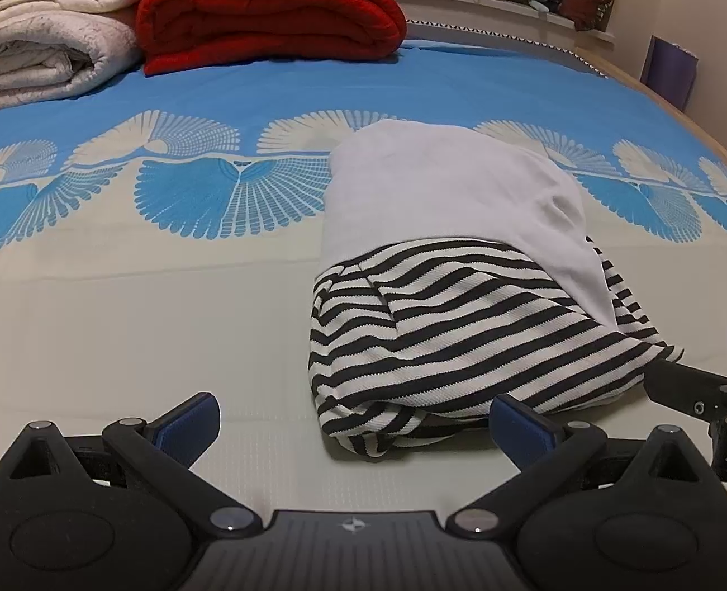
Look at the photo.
The camera depth at point <321, 455> is 25.2 cm.
In this image, the depth of point <704, 363> is roughly 32.5 cm.
Point <44, 211> sits 39.0 cm from the camera.
